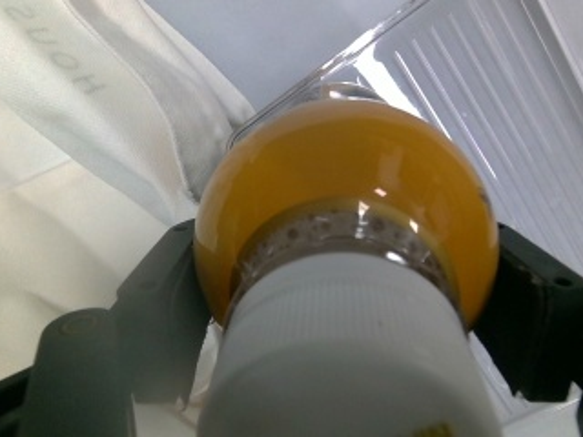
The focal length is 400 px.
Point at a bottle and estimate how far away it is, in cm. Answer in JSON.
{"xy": [348, 359], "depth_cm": 5.0}
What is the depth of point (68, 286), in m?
0.244
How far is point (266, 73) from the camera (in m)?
0.204
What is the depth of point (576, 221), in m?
0.219
